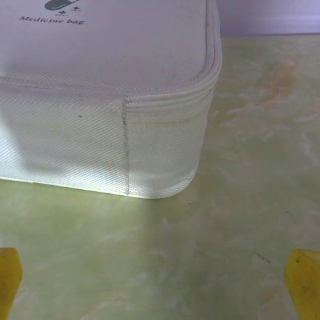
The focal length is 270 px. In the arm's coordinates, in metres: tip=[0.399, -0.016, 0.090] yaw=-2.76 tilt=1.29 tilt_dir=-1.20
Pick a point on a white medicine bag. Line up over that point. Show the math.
White medicine bag: pixel (68, 102)
Going straight down, the gripper lands at: (148, 310)
Offset right in the image: about -0.047 m
Offset up in the image: about 0.079 m
Image right, in the arm's axes = (cos(yaw), sin(yaw)) = (cos(-2.76), sin(-2.76)) = (-0.928, -0.372)
Image up, in the arm's axes = (-sin(yaw), cos(yaw)) = (0.372, -0.928)
Move = offset right * image right + offset up * image up = -0.047 * (-0.928, -0.372) + 0.079 * (0.372, -0.928) = (0.073, -0.056) m
Goal = tip + move = (0.399, -0.016) + (0.073, -0.056) = (0.472, -0.072) m
Length of the move = sqrt(0.073^2 + (-0.056)^2) = 0.092 m
Already lined up (within 0.02 m)? 0.092 >= 0.02, so no
